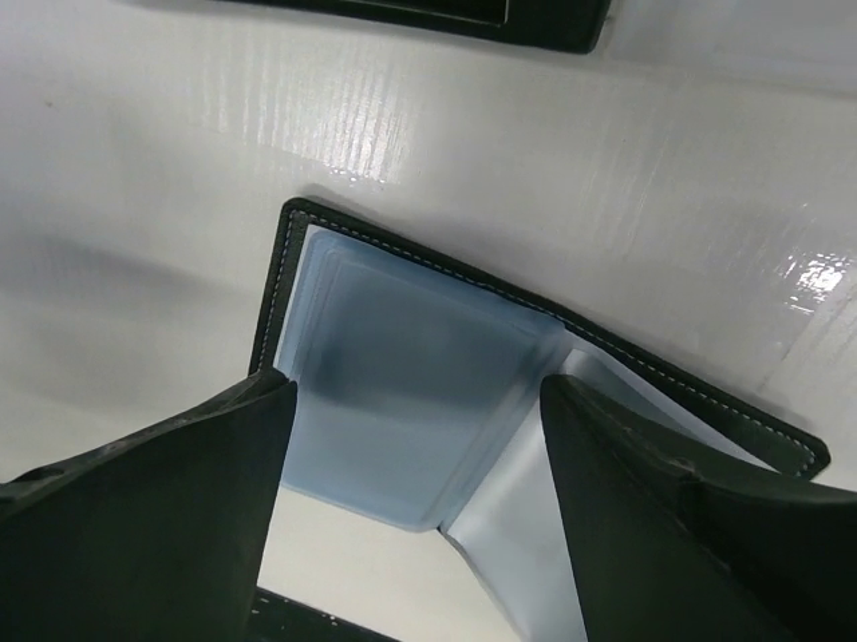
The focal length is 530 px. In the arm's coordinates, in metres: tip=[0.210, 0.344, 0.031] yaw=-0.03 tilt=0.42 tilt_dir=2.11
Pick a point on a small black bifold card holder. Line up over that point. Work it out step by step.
Small black bifold card holder: pixel (388, 335)
Spot straight below the gripper: (421, 370)
Gap right in the image ≈ -0.009 m
Gap up in the image ≈ 0.011 m
Image right, in the arm's axes = (cos(yaw), sin(yaw)) = (cos(-0.03), sin(-0.03)) = (1.000, -0.030)
Image up, in the arm's axes = (-sin(yaw), cos(yaw)) = (0.030, 1.000)
Move = gap right * image right + gap up * image up = -0.009 * (1.000, -0.030) + 0.011 * (0.030, 1.000) = (-0.009, 0.011) m
Goal = tip + move = (0.210, 0.344) + (-0.009, 0.011) = (0.201, 0.355) m
Distance to move = sqrt((-0.009)^2 + 0.011^2) = 0.014 m
Already lined up (within 0.02 m)? 0.014 < 0.02, so yes
